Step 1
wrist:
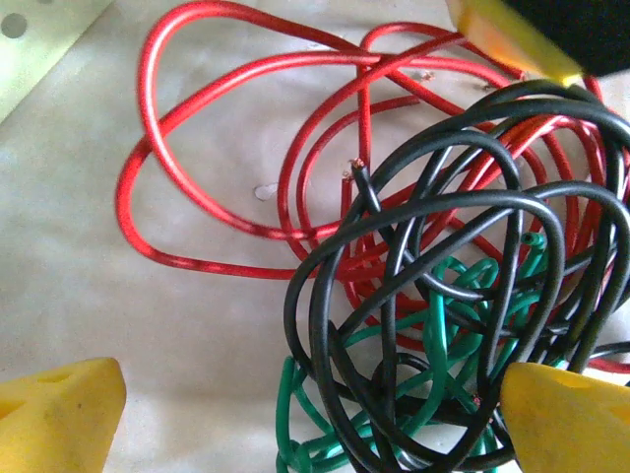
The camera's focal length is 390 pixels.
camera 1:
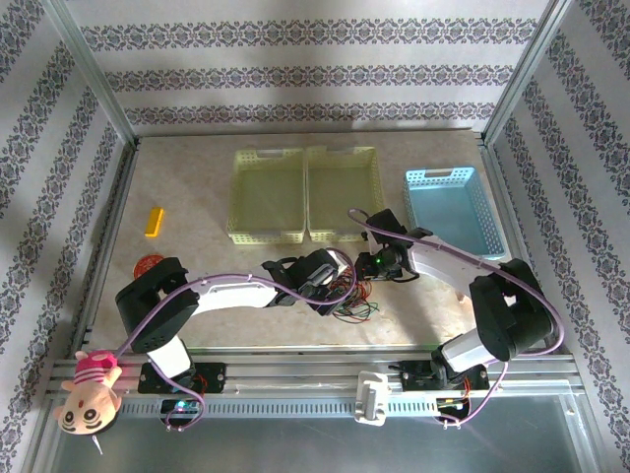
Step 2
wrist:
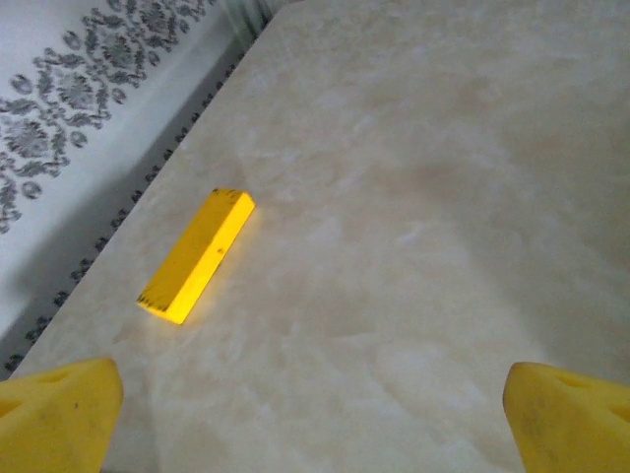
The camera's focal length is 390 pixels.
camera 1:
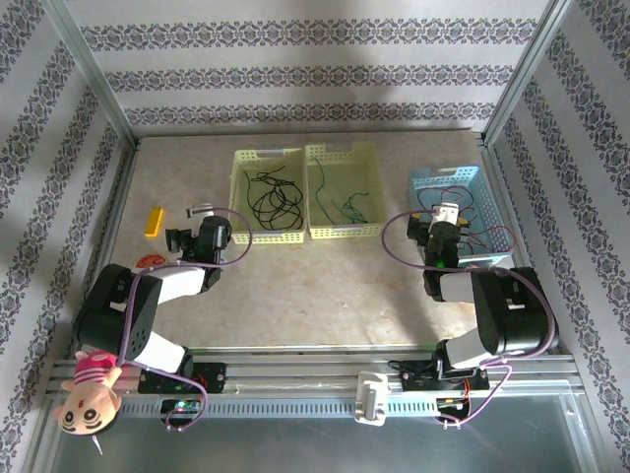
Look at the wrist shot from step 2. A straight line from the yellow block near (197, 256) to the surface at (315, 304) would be 7.9 centimeters long.
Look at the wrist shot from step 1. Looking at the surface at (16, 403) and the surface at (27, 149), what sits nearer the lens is the surface at (16, 403).
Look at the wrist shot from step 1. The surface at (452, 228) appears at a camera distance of 12.5 centimeters.
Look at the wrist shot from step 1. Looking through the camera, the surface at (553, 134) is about 12.6 centimeters away.
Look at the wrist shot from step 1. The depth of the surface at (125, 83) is 13.9 centimeters.
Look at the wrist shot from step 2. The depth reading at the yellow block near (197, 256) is 23.1 centimeters.
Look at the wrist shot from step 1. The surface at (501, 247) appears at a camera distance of 12.3 centimeters.
